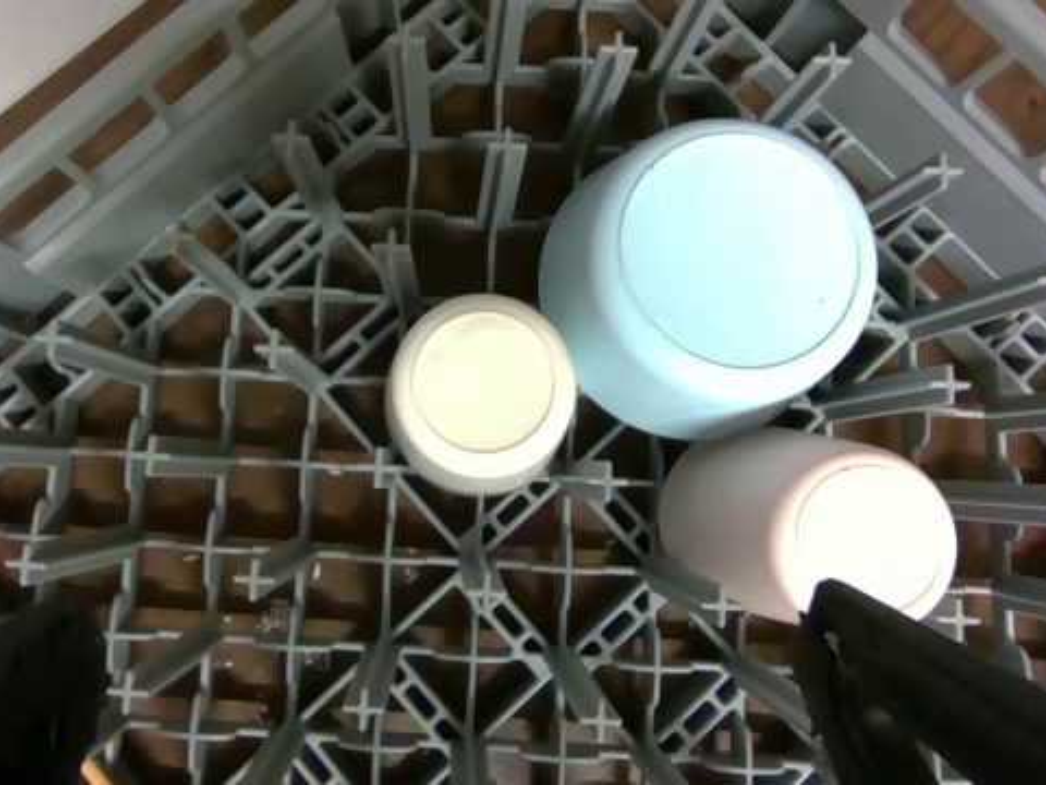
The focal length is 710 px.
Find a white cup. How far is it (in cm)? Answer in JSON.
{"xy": [796, 509], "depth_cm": 22.0}
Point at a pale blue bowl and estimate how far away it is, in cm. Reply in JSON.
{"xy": [709, 254], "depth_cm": 23.2}
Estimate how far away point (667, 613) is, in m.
0.30
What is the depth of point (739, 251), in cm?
23.3
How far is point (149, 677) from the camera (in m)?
0.26
